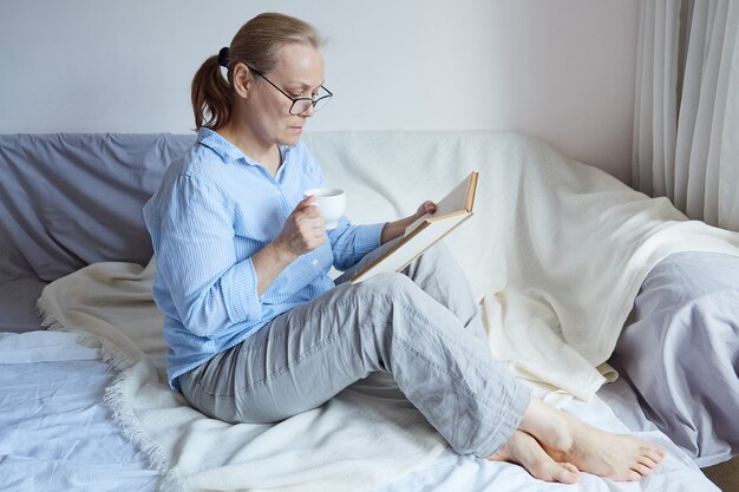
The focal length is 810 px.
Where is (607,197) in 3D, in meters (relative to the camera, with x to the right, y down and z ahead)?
(0.62, -0.13, 2.09)

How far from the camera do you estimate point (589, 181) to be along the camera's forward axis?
2262mm

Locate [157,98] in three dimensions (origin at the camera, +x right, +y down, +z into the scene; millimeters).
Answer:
(-595, -414, 2270)

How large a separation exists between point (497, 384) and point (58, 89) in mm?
1564

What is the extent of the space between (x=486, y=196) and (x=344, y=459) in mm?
1103

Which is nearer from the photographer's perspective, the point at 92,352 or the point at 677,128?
the point at 92,352

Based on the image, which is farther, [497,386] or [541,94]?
[541,94]

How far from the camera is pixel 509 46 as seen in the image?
2.31 metres

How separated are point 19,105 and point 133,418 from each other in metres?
1.20

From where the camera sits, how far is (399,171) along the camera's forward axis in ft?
7.39

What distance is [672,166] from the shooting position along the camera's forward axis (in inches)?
85.0

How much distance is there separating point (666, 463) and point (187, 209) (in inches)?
35.9

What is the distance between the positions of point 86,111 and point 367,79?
79 centimetres

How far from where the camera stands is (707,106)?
195cm

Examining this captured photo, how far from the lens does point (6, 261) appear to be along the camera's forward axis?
2.19 meters

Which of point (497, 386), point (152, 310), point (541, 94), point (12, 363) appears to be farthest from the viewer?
point (541, 94)

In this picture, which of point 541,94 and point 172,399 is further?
point 541,94

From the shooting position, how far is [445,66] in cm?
231

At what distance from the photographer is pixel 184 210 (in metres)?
1.33

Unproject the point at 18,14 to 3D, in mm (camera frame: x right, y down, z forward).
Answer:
(-944, -622, 2174)

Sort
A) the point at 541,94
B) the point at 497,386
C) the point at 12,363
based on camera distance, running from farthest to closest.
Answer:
the point at 541,94, the point at 12,363, the point at 497,386

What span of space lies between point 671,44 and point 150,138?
1397 millimetres

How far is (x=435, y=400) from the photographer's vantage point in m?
1.33
